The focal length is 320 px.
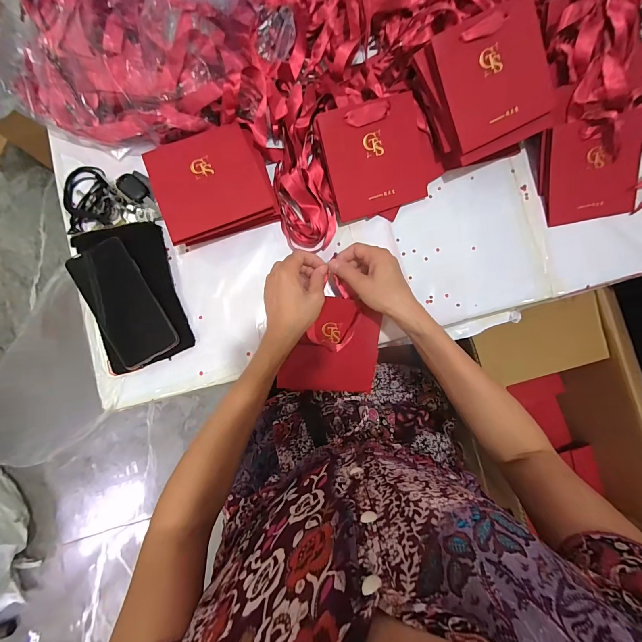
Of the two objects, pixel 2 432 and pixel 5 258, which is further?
pixel 5 258

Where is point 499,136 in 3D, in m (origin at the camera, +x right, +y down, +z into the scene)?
(0.243, -0.252, 0.427)

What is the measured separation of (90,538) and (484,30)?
1.83 meters

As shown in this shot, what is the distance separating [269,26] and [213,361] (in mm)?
478

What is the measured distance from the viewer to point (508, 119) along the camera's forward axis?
42.0 centimetres

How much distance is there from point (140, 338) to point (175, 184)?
0.688 ft

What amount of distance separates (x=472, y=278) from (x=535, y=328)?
525 millimetres

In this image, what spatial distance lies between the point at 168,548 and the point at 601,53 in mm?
773

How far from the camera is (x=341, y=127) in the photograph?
41.5cm

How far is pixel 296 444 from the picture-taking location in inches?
17.34

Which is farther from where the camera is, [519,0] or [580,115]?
[580,115]

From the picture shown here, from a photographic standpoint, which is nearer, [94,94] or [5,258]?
[94,94]

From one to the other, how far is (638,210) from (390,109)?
422 millimetres

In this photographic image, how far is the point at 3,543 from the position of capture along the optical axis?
1061 millimetres

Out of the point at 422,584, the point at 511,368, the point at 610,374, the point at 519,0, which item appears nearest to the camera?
the point at 422,584

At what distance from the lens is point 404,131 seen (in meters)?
0.44

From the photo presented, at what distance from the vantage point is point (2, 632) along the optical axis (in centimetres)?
115.4

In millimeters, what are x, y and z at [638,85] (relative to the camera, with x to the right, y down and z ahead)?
(440, -327, 434)

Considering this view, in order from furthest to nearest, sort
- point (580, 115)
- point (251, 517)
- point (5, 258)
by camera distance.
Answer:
1. point (5, 258)
2. point (580, 115)
3. point (251, 517)

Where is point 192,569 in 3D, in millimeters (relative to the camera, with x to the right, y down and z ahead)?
(-119, 228, 293)

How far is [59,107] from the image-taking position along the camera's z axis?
0.42m

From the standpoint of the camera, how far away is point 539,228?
19.03 inches

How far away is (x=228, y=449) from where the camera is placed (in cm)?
33.8
